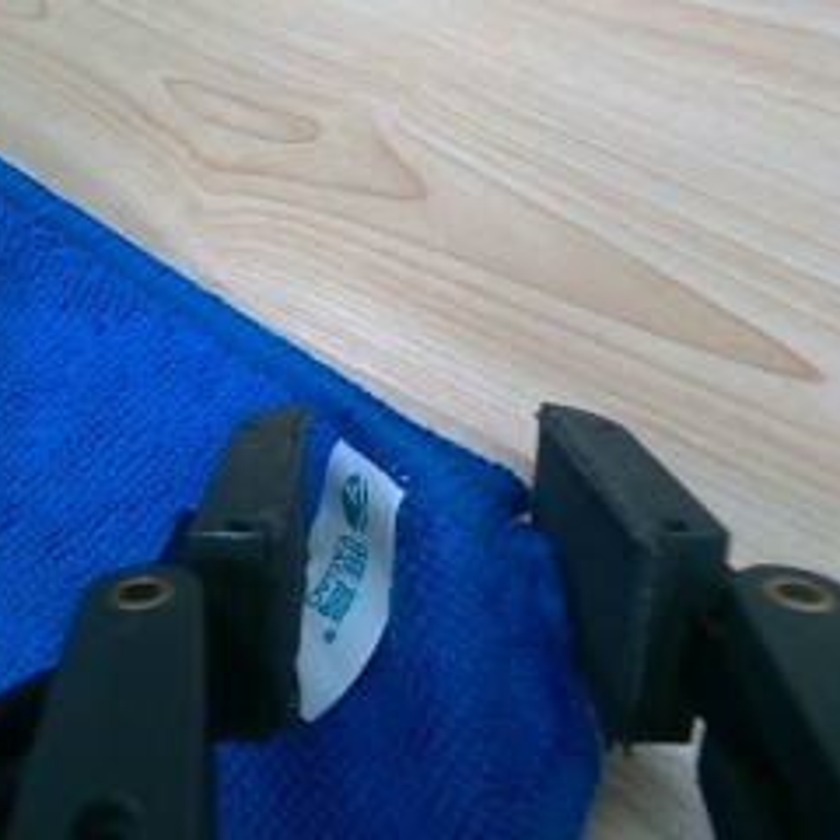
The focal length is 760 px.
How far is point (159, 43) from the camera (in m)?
0.162
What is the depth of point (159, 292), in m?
0.117
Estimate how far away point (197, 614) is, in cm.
6.3
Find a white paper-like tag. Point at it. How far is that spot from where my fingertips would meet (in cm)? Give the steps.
Where the fingertips would meet: at (415, 463), depth ≈ 11.2 cm
White paper-like tag: at (348, 579), depth ≈ 9.0 cm
Forward = object depth - fingertip depth = 9.0 - 11.2 = -2.2 cm
Right of the fingertips ≈ -1.0 cm
Down from the fingertips ≈ 1.2 cm
Straight-line distance = sqrt(forward^2 + right^2 + down^2) = sqrt((-2.2)^2 + (-1.0)^2 + 1.2^2) = 2.7 cm
